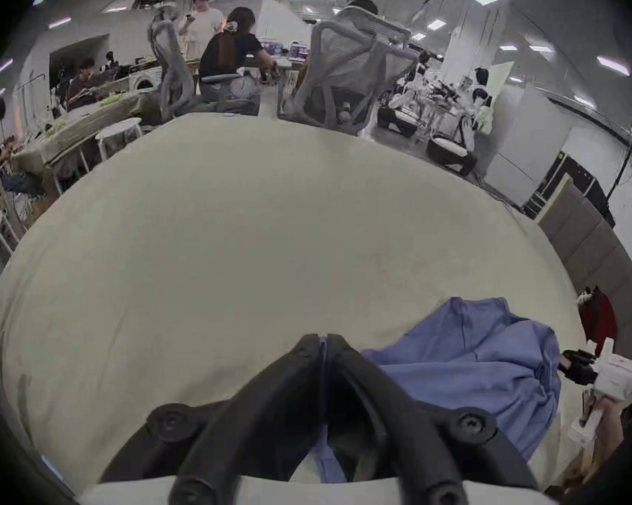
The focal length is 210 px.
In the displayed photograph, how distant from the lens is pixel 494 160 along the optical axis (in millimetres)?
2031

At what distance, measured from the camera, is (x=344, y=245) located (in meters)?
0.342

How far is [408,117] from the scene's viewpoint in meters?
2.721

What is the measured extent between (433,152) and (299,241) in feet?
9.544

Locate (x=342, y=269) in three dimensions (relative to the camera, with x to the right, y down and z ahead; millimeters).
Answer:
(39, 26, 308)

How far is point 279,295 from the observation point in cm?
26.3

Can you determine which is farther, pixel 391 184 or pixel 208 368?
pixel 391 184

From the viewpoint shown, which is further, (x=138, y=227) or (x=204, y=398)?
(x=138, y=227)

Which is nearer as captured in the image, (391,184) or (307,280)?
(307,280)

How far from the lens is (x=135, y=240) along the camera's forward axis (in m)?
0.267

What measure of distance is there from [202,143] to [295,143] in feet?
0.951

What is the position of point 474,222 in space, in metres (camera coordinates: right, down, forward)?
(0.476, -0.088, 0.513)

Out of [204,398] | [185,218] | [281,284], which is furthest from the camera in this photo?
[185,218]

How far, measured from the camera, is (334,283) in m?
0.290

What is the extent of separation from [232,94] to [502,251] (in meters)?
1.552

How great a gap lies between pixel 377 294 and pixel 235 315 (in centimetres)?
19.3

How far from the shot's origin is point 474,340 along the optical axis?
23.7cm

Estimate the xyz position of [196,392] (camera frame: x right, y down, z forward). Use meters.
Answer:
(-0.124, 0.146, 0.164)

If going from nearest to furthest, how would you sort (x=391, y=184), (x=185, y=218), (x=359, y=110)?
(x=185, y=218), (x=391, y=184), (x=359, y=110)

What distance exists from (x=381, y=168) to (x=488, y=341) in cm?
53.8

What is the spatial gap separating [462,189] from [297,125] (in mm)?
710

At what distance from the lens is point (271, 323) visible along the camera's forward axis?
23.7 cm

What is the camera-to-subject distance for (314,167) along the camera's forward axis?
0.506 meters
